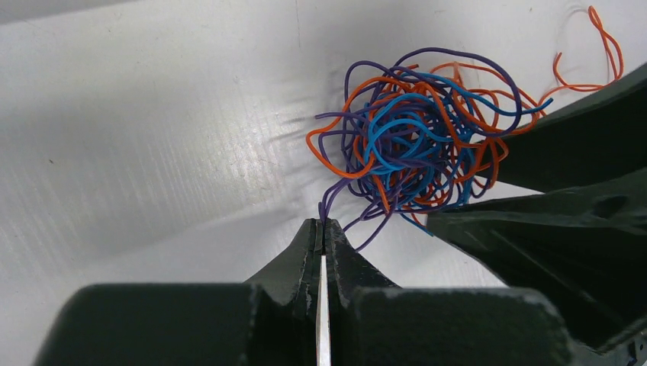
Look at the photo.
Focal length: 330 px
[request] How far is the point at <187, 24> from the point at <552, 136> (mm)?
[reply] 172 mm
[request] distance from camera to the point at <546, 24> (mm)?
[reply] 243 mm
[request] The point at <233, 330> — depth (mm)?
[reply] 31 mm
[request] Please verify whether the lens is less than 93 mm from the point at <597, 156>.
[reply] Nope
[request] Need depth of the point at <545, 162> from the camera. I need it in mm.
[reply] 160 mm
